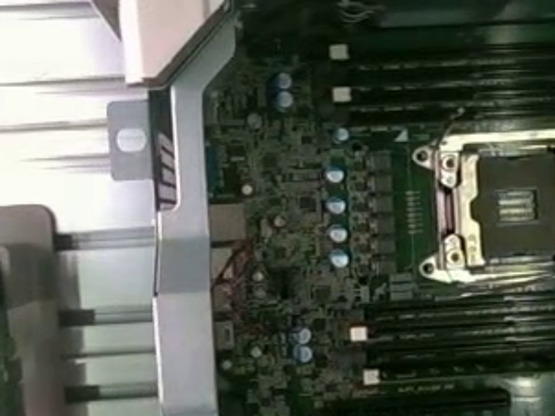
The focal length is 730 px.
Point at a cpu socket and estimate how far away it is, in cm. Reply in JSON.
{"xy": [517, 196], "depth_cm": 36.0}
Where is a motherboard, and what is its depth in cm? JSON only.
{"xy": [500, 247], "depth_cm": 36.0}
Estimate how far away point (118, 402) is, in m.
0.38
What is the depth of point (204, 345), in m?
0.21
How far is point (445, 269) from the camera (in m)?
0.36
